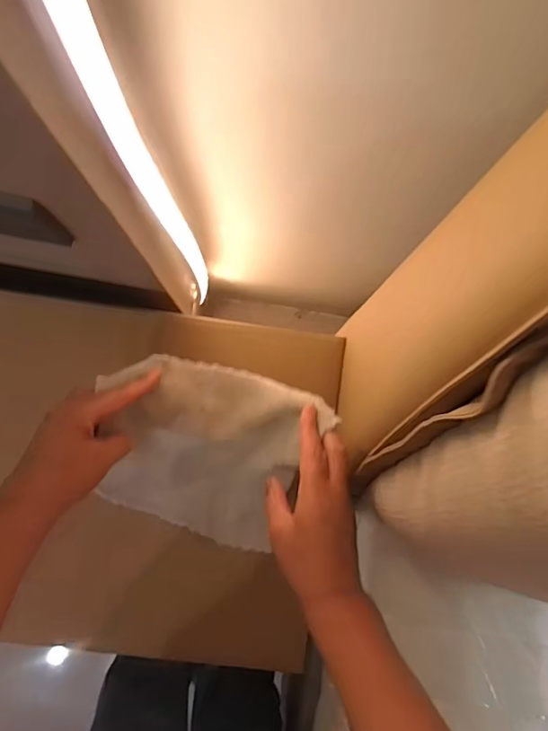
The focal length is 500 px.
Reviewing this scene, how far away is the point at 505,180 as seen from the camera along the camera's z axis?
0.250 metres

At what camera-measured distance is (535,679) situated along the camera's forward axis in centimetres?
49.0

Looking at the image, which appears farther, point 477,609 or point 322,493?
point 477,609

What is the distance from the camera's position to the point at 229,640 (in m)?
0.590

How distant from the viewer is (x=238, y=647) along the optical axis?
1.933 feet

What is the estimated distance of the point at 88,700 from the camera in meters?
0.752

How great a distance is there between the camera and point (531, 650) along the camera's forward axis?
1.618ft

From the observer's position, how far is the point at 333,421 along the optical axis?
438 mm

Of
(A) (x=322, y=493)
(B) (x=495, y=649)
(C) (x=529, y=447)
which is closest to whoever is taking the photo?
(C) (x=529, y=447)

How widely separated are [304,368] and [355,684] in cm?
32.8

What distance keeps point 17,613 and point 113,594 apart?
0.319 ft

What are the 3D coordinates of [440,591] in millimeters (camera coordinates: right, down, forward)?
(164, 222, 492)

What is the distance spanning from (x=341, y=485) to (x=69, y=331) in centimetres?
36.9

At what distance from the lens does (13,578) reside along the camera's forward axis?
32.2cm

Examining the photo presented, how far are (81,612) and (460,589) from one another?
0.397 metres

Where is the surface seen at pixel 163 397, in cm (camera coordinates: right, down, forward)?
(-10.4, 3.0, 46.9)

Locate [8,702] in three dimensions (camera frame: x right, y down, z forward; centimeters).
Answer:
(-37.1, 47.2, 70.1)

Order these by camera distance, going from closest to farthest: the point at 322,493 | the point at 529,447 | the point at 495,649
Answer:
the point at 529,447 < the point at 322,493 < the point at 495,649

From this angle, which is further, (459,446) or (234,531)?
(234,531)

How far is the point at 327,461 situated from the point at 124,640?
0.340 metres

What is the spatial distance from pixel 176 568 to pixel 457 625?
31.0 cm

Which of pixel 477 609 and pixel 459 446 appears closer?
pixel 459 446

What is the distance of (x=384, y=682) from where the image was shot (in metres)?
0.342
